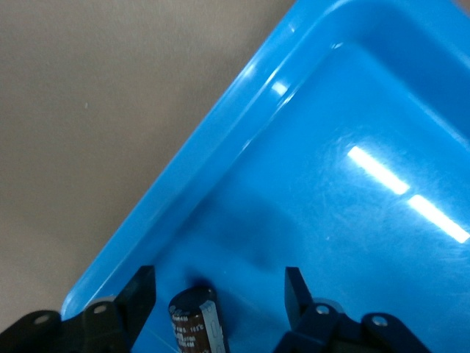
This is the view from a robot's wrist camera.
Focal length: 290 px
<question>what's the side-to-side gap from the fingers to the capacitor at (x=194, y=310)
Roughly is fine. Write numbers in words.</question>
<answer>left by thirteen millimetres</answer>
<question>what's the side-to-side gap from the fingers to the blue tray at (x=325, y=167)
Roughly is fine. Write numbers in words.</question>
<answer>right by sixty millimetres</answer>
